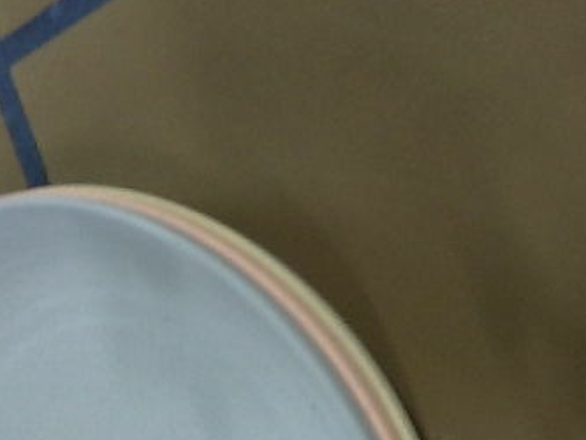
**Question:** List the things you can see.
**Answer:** Stacked plate-like dishes in light blue-grey, pink and pale yellow, a brown surface, and blue lines on it.

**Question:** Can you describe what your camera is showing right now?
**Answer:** I see part of a stack of round, plate-like dishes, with a light blue-grey one on top and pink and yellowish rims below it, on a brown surface marked with blue lines.

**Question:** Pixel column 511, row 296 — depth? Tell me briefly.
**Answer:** 208 mm, roughly.

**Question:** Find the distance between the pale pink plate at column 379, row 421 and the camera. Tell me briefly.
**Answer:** Around 200 mm.

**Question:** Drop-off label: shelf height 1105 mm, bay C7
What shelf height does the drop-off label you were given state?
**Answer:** 1105 mm

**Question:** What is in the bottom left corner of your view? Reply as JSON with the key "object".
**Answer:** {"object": "stack of round plate-like dishes"}

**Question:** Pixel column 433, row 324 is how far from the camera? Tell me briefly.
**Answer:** 218 mm from the camera.

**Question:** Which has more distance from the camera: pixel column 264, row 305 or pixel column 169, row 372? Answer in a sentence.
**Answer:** Pixel column 169, row 372 lies farther out.

